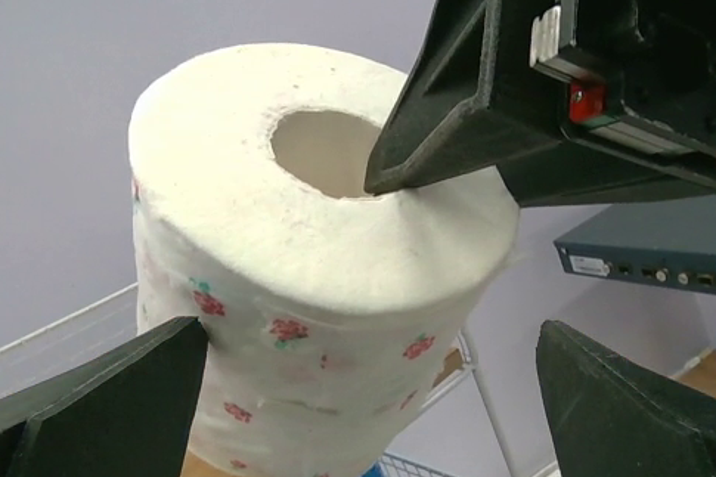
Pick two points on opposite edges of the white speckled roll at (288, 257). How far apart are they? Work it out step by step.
Physical span ~ 9.7 cm
Edge pixels: (132, 165), (446, 351)
Span in the image = sqrt((446 - 132)**2 + (351 - 165)**2) = 365 px
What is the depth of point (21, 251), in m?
0.55
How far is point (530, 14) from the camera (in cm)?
10.6
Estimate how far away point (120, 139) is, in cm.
57.9
